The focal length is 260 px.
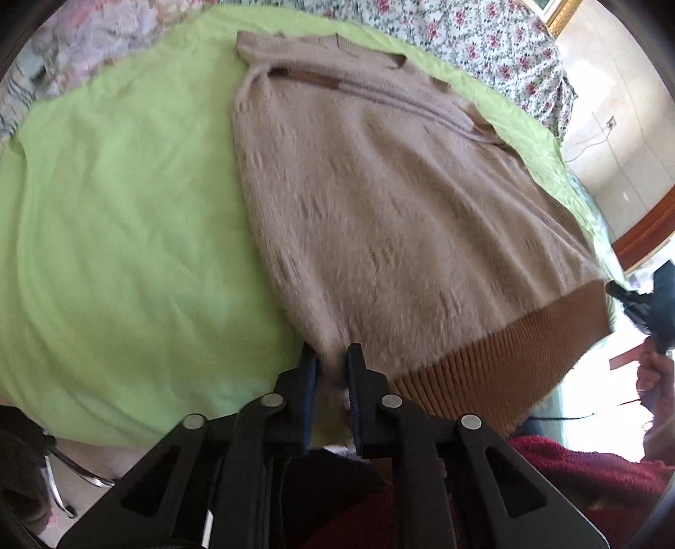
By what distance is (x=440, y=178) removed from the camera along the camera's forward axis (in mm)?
222

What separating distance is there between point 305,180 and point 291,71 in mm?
197

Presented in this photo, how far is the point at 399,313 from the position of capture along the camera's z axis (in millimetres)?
148

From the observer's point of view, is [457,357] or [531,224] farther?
[531,224]

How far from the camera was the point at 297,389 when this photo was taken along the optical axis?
0.288ft

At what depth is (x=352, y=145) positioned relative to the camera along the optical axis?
216 mm

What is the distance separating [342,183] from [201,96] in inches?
7.52

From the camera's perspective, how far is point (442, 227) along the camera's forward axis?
0.647 feet

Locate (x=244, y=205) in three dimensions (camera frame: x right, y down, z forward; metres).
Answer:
(-0.059, -0.051, 0.156)

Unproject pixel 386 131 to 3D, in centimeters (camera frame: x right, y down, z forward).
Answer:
(5.7, -16.8, 25.0)

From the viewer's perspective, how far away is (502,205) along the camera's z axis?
26.5cm

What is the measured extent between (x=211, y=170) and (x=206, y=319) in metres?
0.12

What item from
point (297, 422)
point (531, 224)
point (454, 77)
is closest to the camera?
point (297, 422)

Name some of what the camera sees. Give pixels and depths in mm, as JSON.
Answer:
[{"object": "sweater", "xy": [380, 203], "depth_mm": 186}, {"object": "green sheet", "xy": [117, 220], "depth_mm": 115}, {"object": "ribbed hem", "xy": [497, 363], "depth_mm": 153}]

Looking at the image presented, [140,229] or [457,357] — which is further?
[457,357]

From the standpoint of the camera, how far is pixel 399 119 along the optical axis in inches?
10.88

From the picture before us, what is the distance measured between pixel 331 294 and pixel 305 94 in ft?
0.82

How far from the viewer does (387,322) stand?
0.14 m
